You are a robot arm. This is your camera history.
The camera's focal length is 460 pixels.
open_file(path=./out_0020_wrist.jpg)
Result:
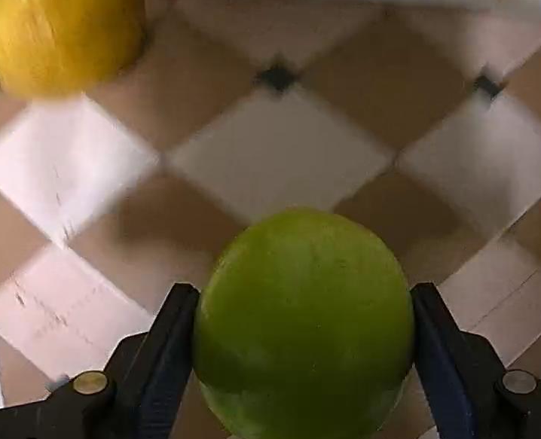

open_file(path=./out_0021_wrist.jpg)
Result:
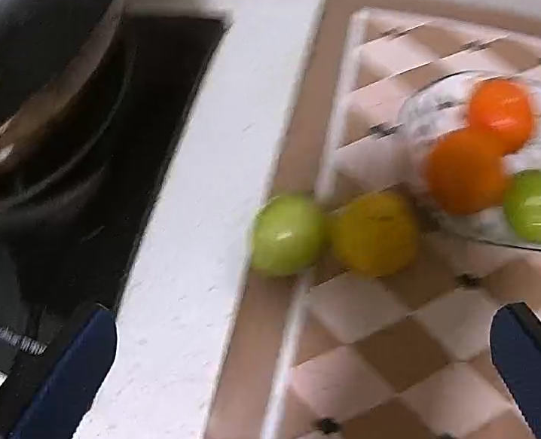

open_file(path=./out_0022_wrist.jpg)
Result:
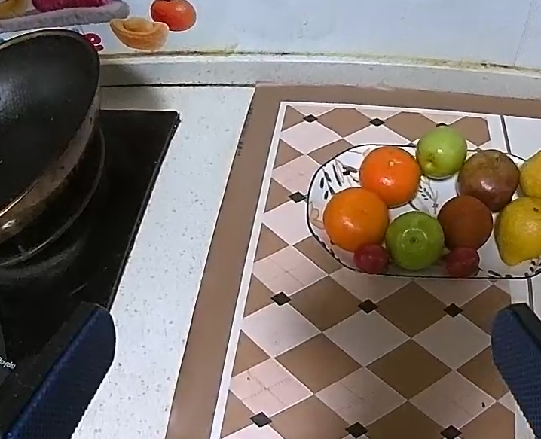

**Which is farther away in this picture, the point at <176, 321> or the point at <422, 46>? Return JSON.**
{"value": "point at <422, 46>"}

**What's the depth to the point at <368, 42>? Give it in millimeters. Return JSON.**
{"value_mm": 523}

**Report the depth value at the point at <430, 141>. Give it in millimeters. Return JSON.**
{"value_mm": 426}

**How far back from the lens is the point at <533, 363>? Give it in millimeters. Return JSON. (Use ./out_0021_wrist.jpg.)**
{"value_mm": 85}

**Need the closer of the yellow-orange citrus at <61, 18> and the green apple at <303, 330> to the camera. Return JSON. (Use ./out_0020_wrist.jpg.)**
{"value": "green apple"}

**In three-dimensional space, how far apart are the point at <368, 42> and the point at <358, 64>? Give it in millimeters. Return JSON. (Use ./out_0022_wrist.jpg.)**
{"value_mm": 31}

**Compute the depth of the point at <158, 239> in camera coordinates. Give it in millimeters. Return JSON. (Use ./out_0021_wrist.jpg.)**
{"value_mm": 359}

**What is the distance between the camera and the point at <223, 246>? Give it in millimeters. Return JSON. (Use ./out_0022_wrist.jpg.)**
{"value_mm": 471}

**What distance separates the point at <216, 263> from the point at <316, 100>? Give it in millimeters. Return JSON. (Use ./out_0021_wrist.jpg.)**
{"value_mm": 163}

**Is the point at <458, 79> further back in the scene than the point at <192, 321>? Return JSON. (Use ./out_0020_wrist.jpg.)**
{"value": true}

